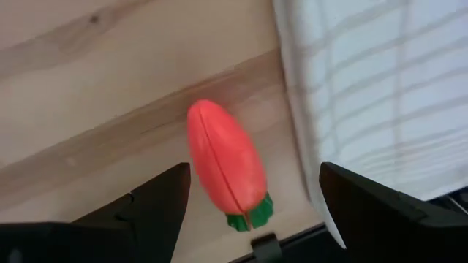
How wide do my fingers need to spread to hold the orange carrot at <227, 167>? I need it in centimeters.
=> 3.4cm
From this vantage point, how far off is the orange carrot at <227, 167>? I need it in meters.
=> 0.122m
